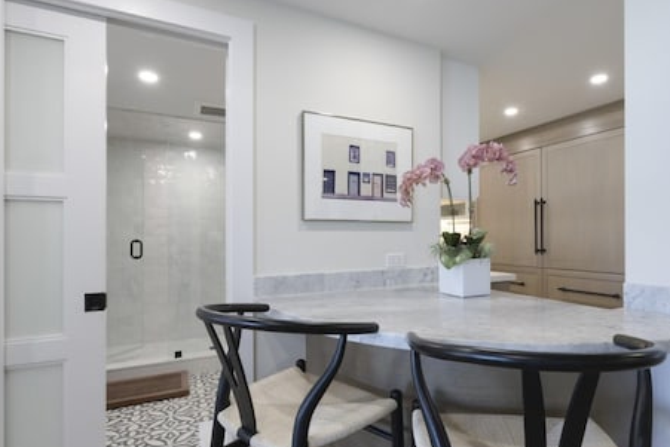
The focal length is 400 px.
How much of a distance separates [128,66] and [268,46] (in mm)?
1178

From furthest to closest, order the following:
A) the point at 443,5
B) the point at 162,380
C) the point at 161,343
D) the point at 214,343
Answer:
the point at 161,343
the point at 162,380
the point at 443,5
the point at 214,343

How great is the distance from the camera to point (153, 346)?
416cm

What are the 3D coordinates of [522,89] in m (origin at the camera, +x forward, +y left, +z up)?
(3.09, -1.52, 1.07)

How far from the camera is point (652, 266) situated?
4.20 feet

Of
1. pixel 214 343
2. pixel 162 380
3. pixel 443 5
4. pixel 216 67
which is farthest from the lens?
pixel 162 380

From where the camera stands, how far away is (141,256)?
427 cm

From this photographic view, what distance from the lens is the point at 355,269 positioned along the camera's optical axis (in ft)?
7.13

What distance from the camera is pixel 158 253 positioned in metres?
4.35

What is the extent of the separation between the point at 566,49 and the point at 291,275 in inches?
85.6

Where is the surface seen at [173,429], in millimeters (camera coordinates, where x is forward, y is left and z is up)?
(2645, 1045, -1360)

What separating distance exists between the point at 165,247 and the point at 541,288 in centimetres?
393

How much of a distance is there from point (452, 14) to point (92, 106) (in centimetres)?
176

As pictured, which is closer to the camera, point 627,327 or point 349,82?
point 627,327

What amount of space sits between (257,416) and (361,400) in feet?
1.04

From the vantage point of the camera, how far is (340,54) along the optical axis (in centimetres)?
220

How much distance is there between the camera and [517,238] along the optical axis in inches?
161

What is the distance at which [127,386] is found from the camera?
3311mm

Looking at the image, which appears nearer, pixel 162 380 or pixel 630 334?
pixel 630 334

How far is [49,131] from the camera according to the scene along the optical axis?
5.62ft

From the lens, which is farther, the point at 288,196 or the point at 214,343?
the point at 288,196

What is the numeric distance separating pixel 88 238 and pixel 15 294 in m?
0.32

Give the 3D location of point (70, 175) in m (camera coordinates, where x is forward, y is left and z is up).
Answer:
(1.71, 1.05, 0.19)
